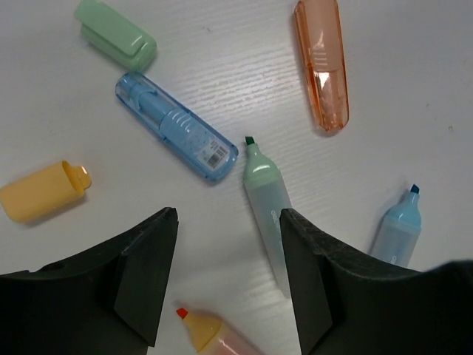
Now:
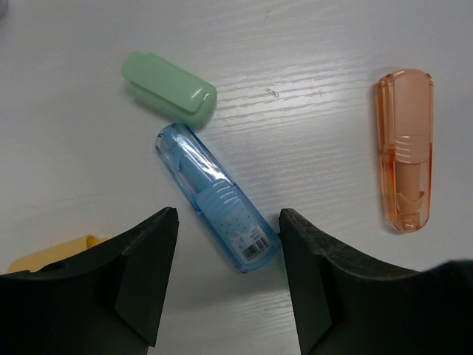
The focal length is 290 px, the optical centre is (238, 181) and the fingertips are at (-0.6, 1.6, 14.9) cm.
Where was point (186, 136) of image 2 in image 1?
[139, 81]
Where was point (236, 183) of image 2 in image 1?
[187, 108]
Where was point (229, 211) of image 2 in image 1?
[188, 131]
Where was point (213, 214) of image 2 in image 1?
[176, 136]
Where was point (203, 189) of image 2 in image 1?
[162, 119]
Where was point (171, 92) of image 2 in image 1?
[116, 38]
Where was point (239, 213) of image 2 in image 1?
[197, 131]
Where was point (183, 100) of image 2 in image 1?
[125, 46]
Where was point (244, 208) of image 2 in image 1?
[200, 126]
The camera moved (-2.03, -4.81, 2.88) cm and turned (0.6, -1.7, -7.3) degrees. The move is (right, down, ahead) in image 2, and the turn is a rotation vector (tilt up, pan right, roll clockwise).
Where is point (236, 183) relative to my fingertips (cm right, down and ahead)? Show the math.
Match in image 1: (187, 108)
Lens distortion: small
With the camera's turn undone = (187, 108) rotated by (-0.6, 1.7, 7.3) degrees = (205, 106)
Disparity in y = 106 - 183 = -77 px
Pixels from centre = 106 - 181 = -75 px
Depth = (focal length * move down - pixels from centre * move ahead) / disparity = (290 * (-4.81) - (-75) * 2.88) / (-77) = (-1394.9 - (-216)) / (-77) = -1178.9 / (-77) = 15.3 cm
Right of the camera = (x - centre x) * depth / focal length = (236 - 238) * 15.3 / 290 = -0.1 cm
Down from the camera = (y - centre y) * depth / focal length = (183 - 181) * 15.3 / 290 = 0.1 cm
Offset = (right, down, depth) - fingertips = (-0.1, 0.1, 15.3) - (-0.6, 1.6, 14.9) = (0.5, -1.5, 0.4) cm
Between the fingers? maybe
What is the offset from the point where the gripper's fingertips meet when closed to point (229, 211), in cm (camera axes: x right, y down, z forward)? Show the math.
Match in image 1: (188, 131)
Lens distortion: small
With the camera's turn undone = (188, 131) rotated by (-0.6, 1.7, 7.3) degrees = (203, 129)
Disparity in y = 129 - 211 = -82 px
Pixels from centre = 129 - 181 = -52 px
Depth = (focal length * move down - pixels from centre * move ahead) / disparity = (290 * (-4.81) - (-52) * 2.88) / (-82) = (-1394.9 - (-149.76)) / (-82) = -1245.14 / (-82) = 15.2 cm
Right of the camera = (x - centre x) * depth / focal length = (229 - 238) * 15.2 / 290 = -0.5 cm
Down from the camera = (y - centre y) * depth / focal length = (211 - 181) * 15.2 / 290 = 1.6 cm
Offset = (right, down, depth) - fingertips = (-0.5, 1.6, 15.2) - (-0.6, 1.6, 14.9) = (0.1, 0.0, 0.3) cm
Between the fingers? yes
